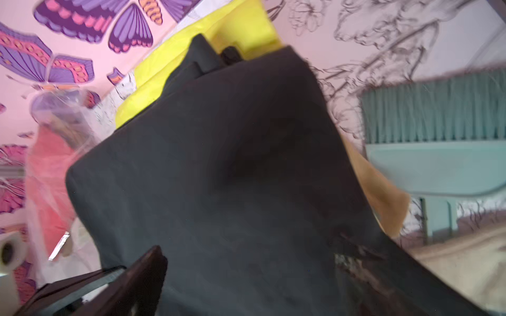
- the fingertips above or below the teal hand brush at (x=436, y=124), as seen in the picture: below
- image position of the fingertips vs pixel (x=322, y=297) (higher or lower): higher
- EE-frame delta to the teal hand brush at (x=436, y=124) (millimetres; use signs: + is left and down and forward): -187, -34, 111
